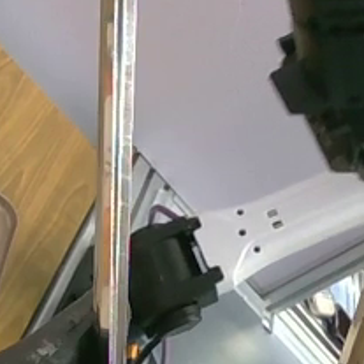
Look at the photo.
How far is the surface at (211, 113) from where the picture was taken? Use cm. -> 85.7 centimetres.
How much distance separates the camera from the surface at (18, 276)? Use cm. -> 61.9 centimetres.
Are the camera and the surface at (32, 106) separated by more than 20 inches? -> Yes.
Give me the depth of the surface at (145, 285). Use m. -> 0.555 metres.
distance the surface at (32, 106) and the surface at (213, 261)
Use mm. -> 322 millimetres.
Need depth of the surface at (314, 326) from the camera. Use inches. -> 40.9 inches.
